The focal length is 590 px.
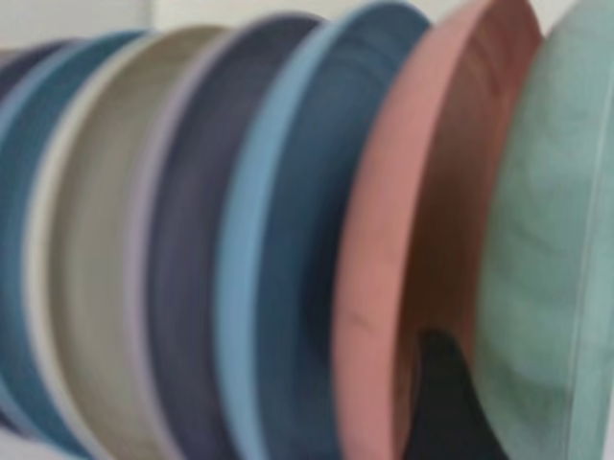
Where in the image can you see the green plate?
(556, 260)

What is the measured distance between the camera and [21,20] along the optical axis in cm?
51.8

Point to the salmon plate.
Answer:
(413, 241)
